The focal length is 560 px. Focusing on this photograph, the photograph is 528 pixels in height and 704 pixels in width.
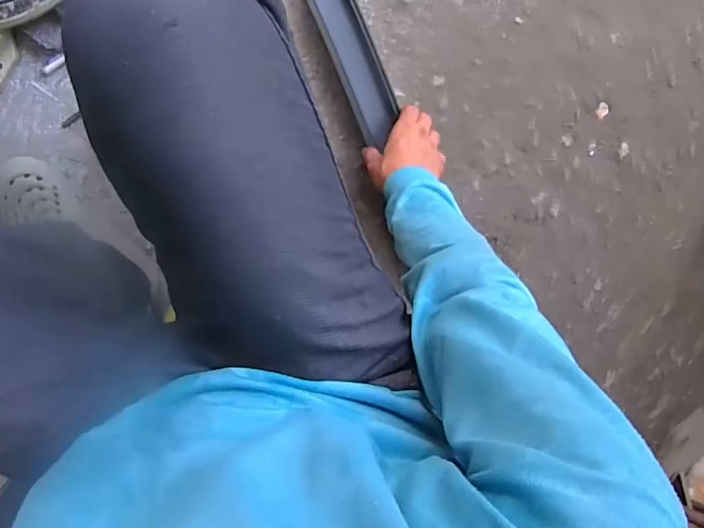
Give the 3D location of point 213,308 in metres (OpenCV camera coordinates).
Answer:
(-0.091, 0.031, 0.365)

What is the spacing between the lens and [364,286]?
412 millimetres

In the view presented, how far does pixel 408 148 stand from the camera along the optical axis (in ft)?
2.203

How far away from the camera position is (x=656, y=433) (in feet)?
4.065

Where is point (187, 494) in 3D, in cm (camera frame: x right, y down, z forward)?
(-8.6, 13.2, 28.6)

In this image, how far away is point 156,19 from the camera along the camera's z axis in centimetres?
25.1

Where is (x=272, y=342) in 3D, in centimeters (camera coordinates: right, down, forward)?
(-5.4, 5.4, 38.4)

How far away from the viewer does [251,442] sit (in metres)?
0.331

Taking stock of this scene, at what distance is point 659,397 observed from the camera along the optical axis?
116.7cm

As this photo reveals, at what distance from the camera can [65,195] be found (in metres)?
0.659

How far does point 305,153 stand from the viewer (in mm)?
327

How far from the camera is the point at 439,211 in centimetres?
56.4
